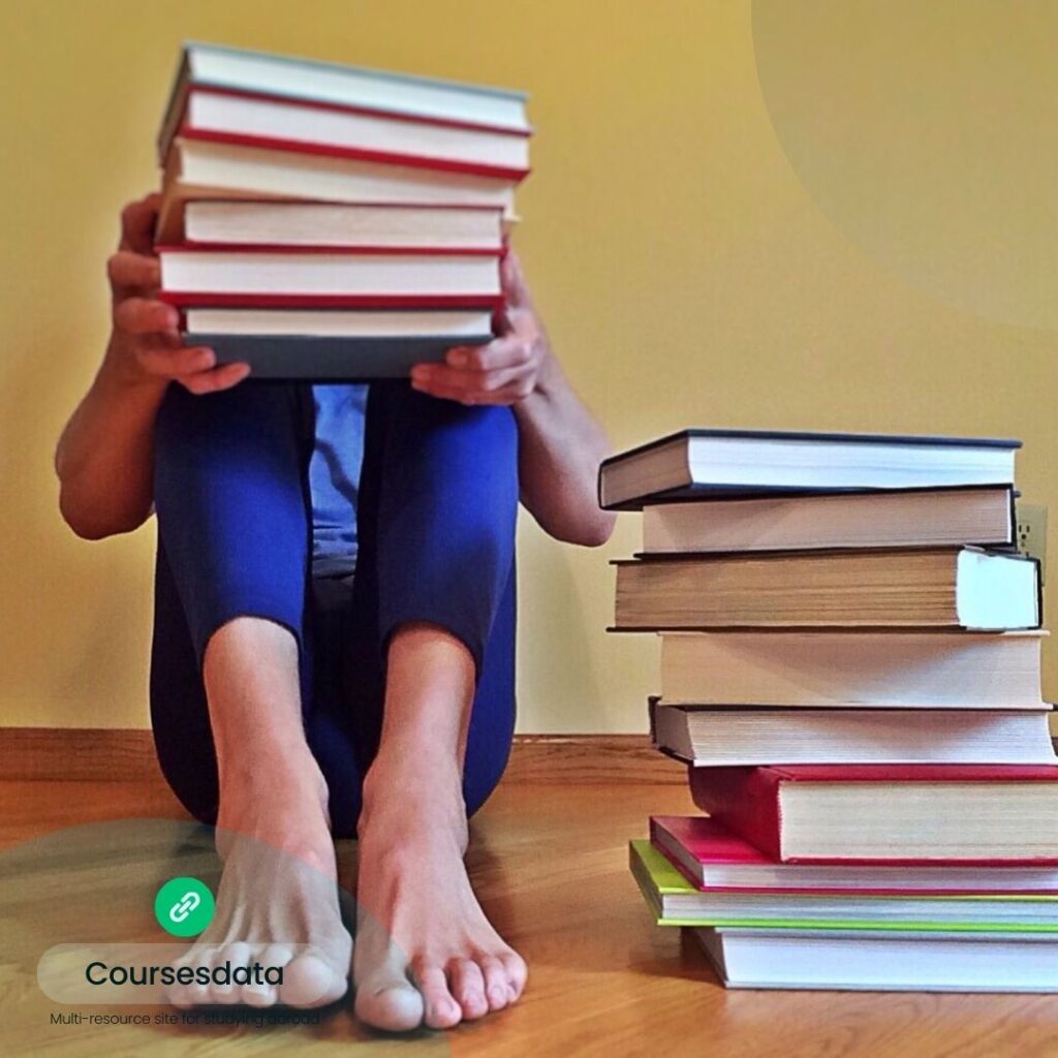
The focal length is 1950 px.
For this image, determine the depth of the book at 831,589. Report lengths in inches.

~46.3 in

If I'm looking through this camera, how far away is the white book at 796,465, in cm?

~120.3 cm

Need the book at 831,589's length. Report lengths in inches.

~10.0 in

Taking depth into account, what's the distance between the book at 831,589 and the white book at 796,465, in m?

~0.083 m

